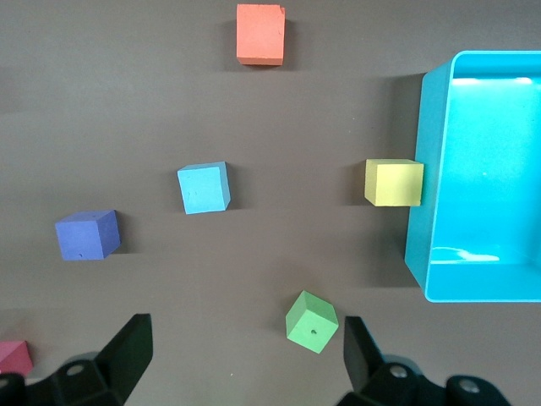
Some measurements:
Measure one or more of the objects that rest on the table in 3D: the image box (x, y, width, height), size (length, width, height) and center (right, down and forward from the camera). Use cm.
orange cube: [237, 4, 49, 62], [6.6, 5.8, 6.2], [-1.2, -21.7, 43.5] cm
yellow cube: [364, 159, 60, 47], [6.9, 6.5, 6.0], [17.5, -3.4, 47.9] cm
dark blue cube: [55, 210, 65, 51], [6.8, 6.5, 6.1], [-27.6, 4.5, 50.5] cm

